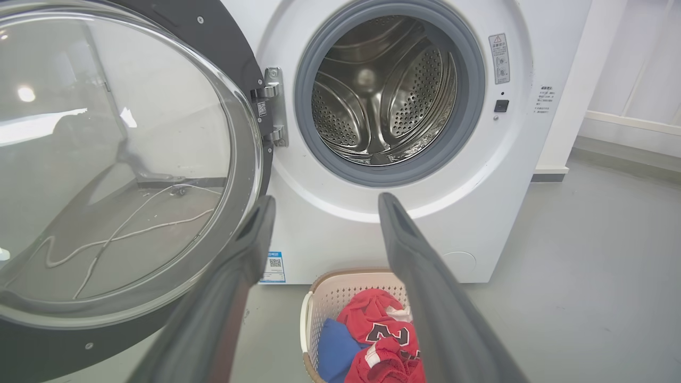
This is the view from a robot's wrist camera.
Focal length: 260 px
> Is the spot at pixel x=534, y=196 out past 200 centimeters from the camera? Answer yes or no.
no
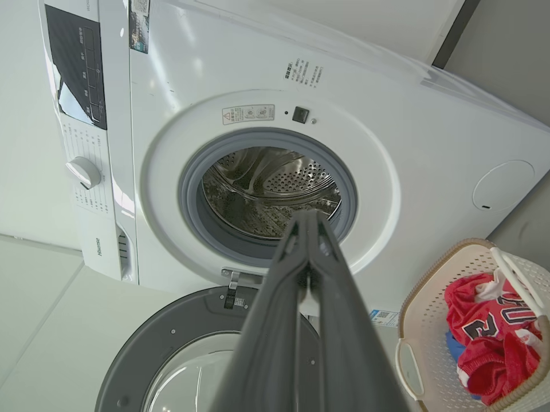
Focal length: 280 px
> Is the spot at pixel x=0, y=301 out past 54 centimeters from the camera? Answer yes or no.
yes
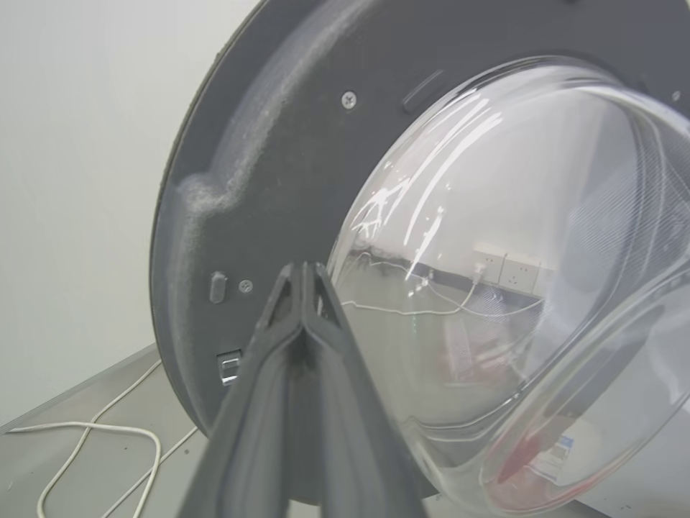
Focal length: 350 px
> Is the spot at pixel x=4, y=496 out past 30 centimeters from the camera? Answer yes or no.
yes
